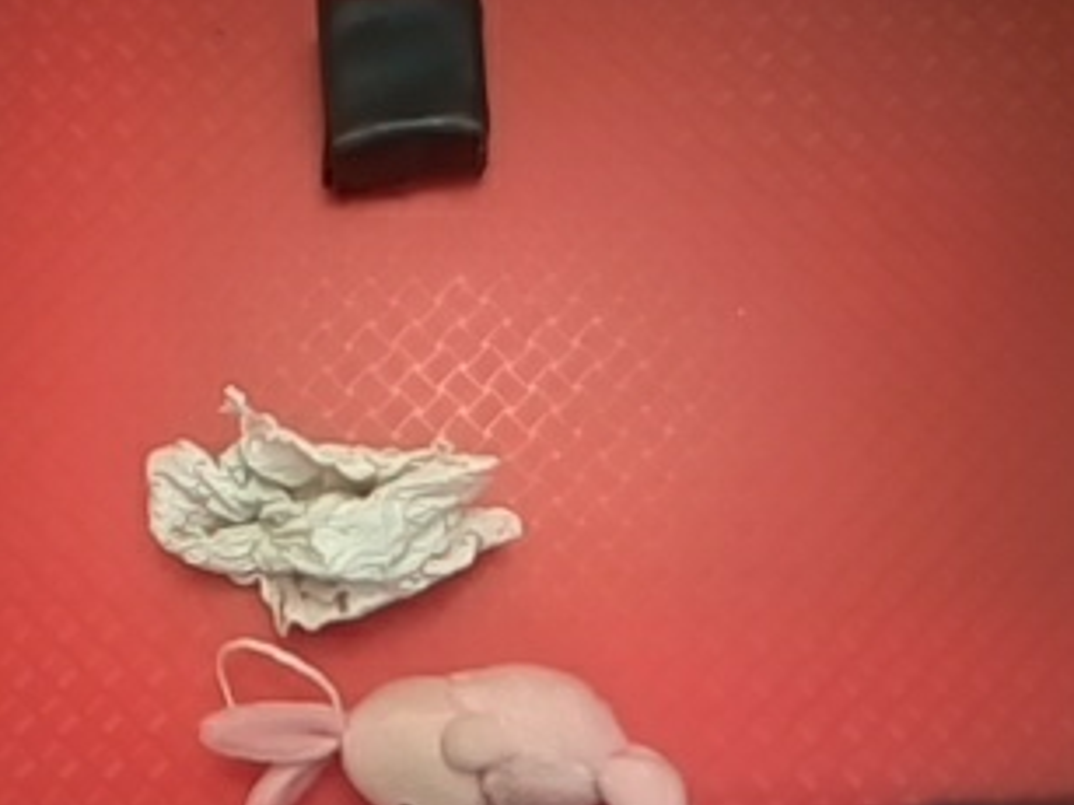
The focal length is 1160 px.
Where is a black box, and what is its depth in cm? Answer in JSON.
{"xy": [407, 82], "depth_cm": 28.7}
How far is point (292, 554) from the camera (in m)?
0.28
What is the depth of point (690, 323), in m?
0.30
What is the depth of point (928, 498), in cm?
29.6
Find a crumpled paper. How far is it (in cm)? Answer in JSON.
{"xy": [320, 509], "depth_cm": 27.8}
